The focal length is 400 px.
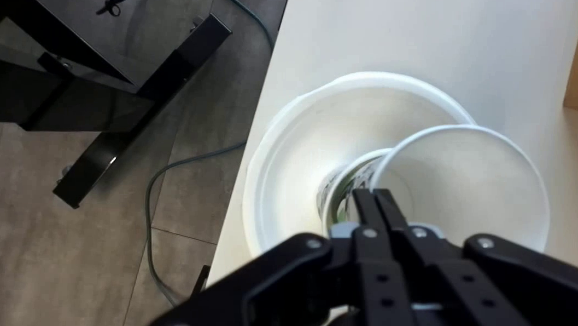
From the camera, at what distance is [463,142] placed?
20.3 centimetres

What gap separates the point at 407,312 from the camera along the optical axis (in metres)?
0.084

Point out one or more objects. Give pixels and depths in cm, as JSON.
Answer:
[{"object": "paper cup", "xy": [467, 187], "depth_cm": 22.2}]

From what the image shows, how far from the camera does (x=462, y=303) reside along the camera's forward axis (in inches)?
3.42

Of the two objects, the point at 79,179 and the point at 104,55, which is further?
the point at 104,55

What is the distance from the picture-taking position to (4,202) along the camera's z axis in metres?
1.161

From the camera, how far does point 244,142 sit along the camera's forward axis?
46.83 inches

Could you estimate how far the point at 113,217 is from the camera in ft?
3.901

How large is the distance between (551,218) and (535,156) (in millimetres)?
60

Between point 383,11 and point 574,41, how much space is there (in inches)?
7.04

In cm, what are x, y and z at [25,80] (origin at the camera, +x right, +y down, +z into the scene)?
(-29.8, -9.3, 46.4)

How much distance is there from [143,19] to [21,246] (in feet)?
2.442

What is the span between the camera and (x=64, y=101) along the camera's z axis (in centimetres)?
57.5

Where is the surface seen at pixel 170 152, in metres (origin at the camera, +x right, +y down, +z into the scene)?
(-0.345, -0.032, 1.183)

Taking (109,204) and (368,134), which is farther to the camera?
(109,204)

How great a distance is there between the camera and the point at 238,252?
35.3 cm

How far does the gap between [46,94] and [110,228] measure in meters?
0.753

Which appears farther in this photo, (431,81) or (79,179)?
(79,179)
